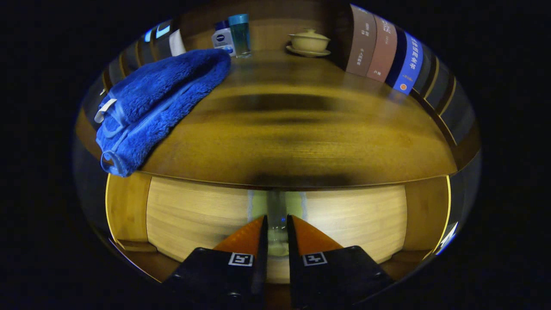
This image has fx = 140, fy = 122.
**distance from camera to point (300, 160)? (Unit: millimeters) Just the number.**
89

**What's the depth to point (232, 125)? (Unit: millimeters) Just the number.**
104

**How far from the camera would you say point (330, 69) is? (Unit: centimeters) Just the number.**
16.2

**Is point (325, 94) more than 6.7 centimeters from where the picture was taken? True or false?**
true

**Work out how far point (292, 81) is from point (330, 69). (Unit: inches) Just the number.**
3.6

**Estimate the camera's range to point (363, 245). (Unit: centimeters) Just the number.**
14.8

